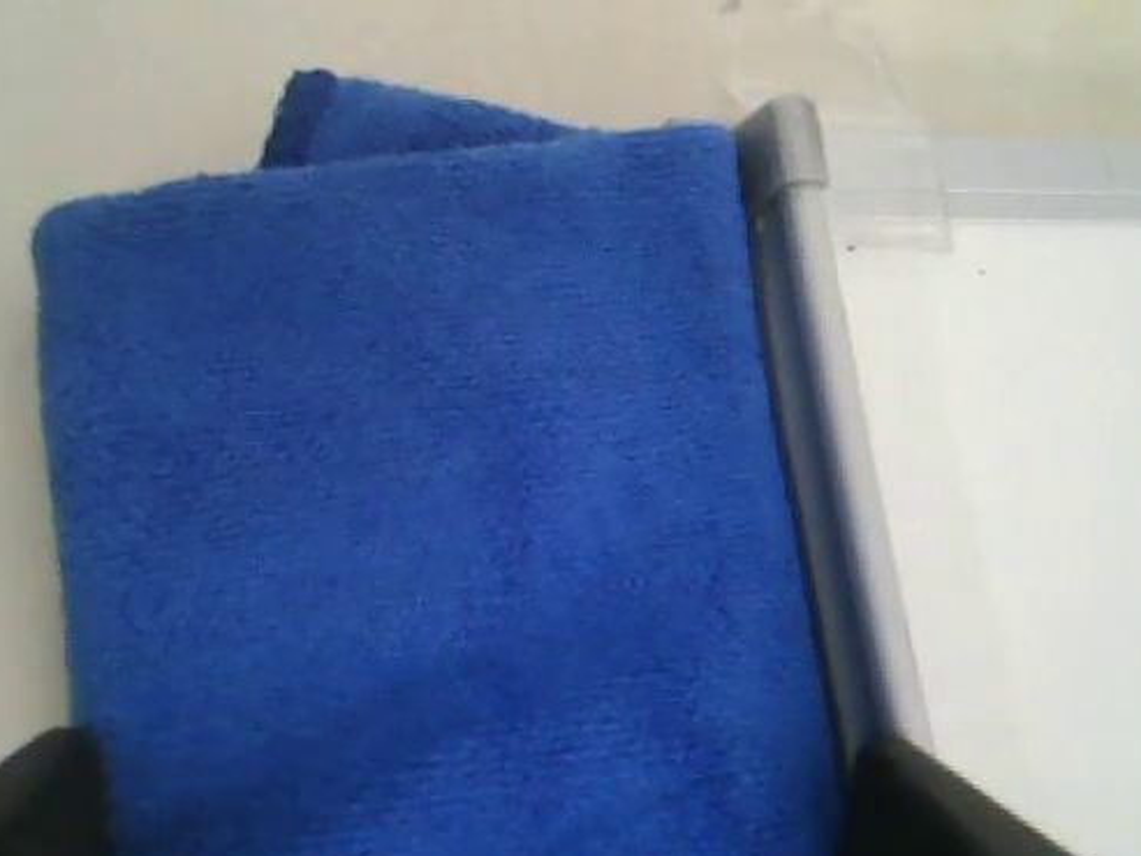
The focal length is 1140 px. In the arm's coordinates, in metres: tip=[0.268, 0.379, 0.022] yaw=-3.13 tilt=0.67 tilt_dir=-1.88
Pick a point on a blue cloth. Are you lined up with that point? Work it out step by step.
Blue cloth: pixel (438, 581)
Spot straight below the gripper: (495, 812)
Error right in the image ≈ -0.008 m
Error up in the image ≈ 0.023 m
Image right, in the arm's axes = (cos(yaw), sin(yaw)) = (cos(-3.13), sin(-3.13)) = (-1.000, -0.012)
Image up, in the arm's axes = (-sin(yaw), cos(yaw)) = (0.012, -1.000)
Move = error right × image right + error up × image up = -0.008 × (-1.000, -0.012) + 0.023 × (0.012, -1.000) = (0.008, -0.023) m
Goal = tip + move = (0.268, 0.379) + (0.008, -0.023) = (0.276, 0.356) m
Distance to move = √(0.008² + (-0.023)²) = 0.024 m
Lined up (within 0.02 m)? 0.024 ≥ 0.02, so no
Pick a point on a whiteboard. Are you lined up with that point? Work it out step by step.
Whiteboard: pixel (1061, 463)
Spot straight below the gripper: (495, 812)
Error right in the image ≈ 0.094 m
Error up in the image ≈ 0.054 m
Image right, in the arm's axes = (cos(yaw), sin(yaw)) = (cos(-3.13), sin(-3.13)) = (-1.000, -0.012)
Image up, in the arm's axes = (-sin(yaw), cos(yaw)) = (0.012, -1.000)
Move = error right × image right + error up × image up = 0.094 × (-1.000, -0.012) + 0.054 × (0.012, -1.000) = (-0.093, -0.055) m
Goal = tip + move = (0.268, 0.379) + (-0.093, -0.055) = (0.175, 0.324) m
Distance to move = √((-0.093)² + (-0.055)²) = 0.108 m
Lined up (within 0.02 m)? 0.108 ≥ 0.02, so no
